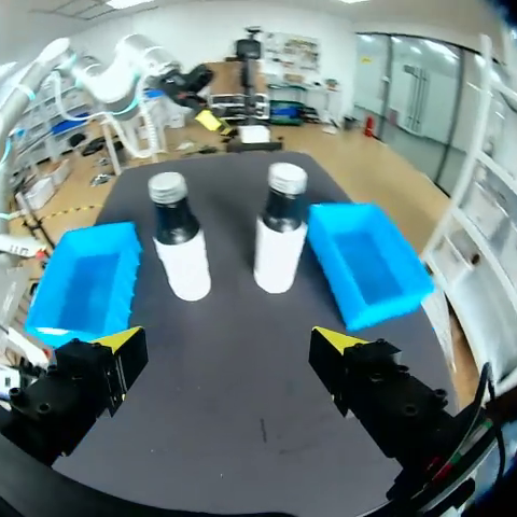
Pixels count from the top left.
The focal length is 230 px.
[request] Tell me the width of the cap at 288,178 in the real world. (in centimetres) Number only.
[reply] 4.2
[request] The bottle at 180,242 is how far from the camera in centimetres? Number only.
[reply] 26.4
